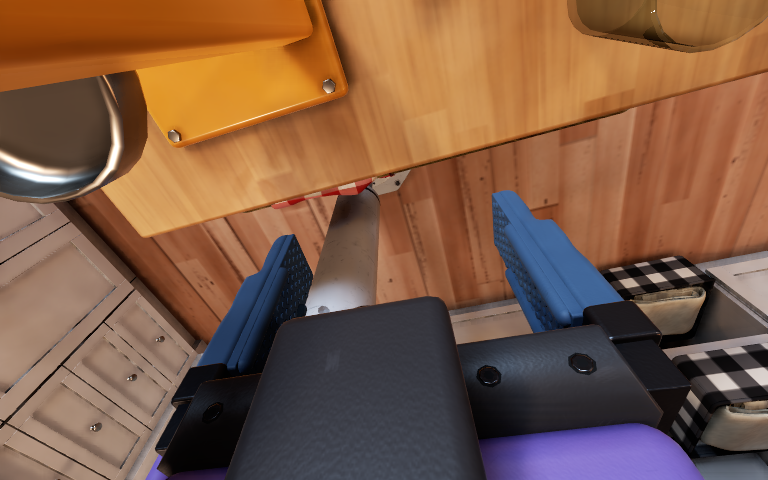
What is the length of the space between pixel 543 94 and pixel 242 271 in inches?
61.47

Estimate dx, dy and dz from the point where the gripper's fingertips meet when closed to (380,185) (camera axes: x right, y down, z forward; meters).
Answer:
(-0.019, -0.215, 1.099)

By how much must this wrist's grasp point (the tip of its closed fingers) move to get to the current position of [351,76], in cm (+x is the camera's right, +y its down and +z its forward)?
(-3.4, -14.3, 12.1)

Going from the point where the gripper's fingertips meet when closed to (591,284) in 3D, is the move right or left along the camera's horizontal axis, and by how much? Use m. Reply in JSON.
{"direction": "right", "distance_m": 0.052}

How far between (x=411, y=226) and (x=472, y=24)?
116.4 centimetres

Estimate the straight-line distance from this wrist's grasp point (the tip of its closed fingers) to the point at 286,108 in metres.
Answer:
0.191

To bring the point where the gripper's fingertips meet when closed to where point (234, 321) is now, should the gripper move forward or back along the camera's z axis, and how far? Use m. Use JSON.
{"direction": "back", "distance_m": 0.048}

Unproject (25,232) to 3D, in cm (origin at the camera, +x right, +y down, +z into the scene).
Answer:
(-128.2, -2.7, 113.6)

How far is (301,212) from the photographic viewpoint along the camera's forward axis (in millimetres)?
1381

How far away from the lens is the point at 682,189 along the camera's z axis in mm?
1302

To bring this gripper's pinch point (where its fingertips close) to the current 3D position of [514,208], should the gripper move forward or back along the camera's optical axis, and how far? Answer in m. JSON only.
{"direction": "back", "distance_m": 0.029}

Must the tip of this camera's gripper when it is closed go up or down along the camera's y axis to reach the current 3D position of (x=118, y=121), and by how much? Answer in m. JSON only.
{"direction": "up", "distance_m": 0.044}

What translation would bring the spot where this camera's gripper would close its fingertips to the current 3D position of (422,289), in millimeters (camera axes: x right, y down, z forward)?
(191, 254, 1464)

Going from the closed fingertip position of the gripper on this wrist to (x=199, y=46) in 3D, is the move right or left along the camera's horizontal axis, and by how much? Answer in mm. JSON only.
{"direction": "left", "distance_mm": 65}

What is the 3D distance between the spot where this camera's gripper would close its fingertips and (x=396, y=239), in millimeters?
1297

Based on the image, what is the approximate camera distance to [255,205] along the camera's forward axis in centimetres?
35.1

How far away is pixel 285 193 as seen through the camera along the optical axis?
1.125ft

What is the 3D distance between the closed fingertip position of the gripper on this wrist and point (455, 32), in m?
0.205

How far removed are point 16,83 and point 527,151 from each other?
4.438ft

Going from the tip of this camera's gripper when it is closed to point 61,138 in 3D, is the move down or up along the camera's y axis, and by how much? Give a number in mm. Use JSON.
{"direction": "up", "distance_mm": 45}
